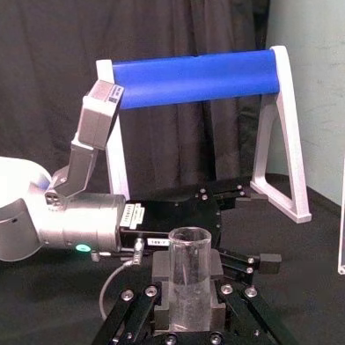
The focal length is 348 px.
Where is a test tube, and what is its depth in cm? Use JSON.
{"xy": [189, 268], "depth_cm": 14.2}
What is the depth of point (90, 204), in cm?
33.5
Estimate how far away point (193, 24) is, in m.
0.972
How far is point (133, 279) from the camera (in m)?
0.443
